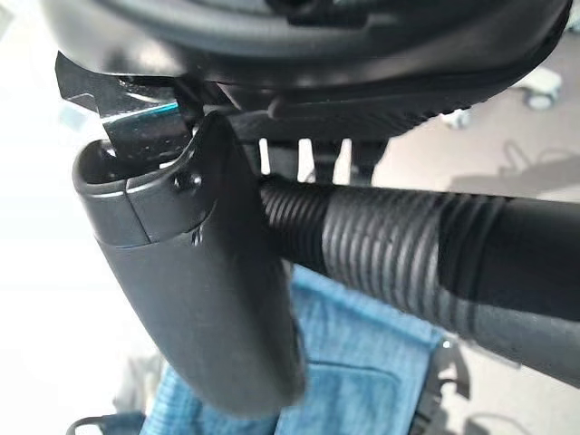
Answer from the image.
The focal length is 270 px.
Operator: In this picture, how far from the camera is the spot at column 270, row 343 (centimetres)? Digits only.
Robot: 7.8
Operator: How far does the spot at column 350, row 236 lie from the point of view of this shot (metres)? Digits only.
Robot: 0.066
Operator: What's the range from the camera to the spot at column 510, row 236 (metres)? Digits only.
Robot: 0.052
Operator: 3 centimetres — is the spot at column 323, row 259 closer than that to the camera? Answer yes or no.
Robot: no
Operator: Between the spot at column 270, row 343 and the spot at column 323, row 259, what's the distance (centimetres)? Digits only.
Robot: 3.0
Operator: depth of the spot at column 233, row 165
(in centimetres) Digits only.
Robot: 6.6
